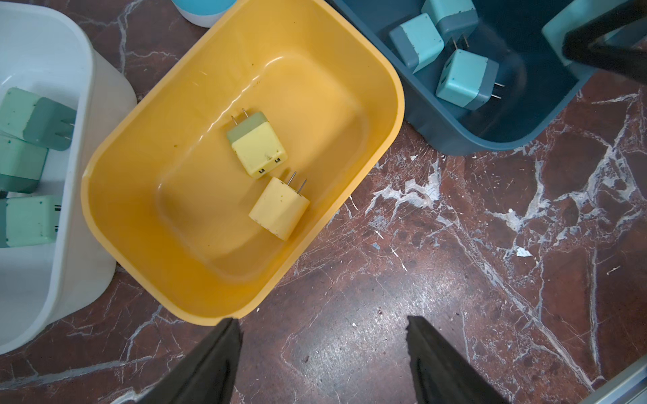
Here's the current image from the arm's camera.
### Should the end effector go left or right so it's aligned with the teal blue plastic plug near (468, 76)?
The teal blue plastic plug near (468, 76) lies to the gripper's right.

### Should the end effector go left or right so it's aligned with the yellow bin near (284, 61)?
The yellow bin near (284, 61) lies to the gripper's left.

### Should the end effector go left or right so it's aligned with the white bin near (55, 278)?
The white bin near (55, 278) lies to the gripper's left.

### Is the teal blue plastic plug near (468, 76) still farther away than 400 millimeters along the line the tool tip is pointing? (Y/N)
N

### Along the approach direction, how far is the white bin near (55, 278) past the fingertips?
The approach-axis offset between the TCP and the white bin near (55, 278) is 57 millimeters.

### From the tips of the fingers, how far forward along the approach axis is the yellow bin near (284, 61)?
Measured along the approach axis, the fingertips are short of the yellow bin near (284, 61) by 217 millimeters.

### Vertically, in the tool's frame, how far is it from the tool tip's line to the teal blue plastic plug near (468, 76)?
The up/down offset of the teal blue plastic plug near (468, 76) from the tool axis, in the gripper frame, is 90 millimeters up.

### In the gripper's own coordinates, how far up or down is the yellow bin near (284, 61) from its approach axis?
Aligning the fingers with the yellow bin near (284, 61), as seen in the wrist camera, takes a vertical move of 104 millimeters up.

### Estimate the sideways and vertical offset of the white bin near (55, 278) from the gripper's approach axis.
Aligning the claw with the white bin near (55, 278) in gripper coordinates takes 189 millimeters left and 30 millimeters down.

